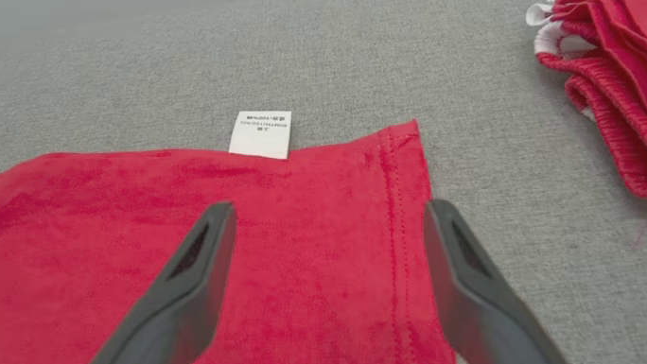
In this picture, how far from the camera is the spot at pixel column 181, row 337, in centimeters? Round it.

I'd say 8 centimeters.

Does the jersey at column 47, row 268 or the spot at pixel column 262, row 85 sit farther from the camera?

The spot at pixel column 262, row 85 is further away.

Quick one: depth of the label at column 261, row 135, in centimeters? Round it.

The label at column 261, row 135 sits about 21 centimeters away.

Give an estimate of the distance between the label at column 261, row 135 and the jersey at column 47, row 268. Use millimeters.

103 millimeters

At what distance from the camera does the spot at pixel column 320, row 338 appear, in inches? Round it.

6 inches or so.

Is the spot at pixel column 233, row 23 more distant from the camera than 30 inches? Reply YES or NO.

NO.

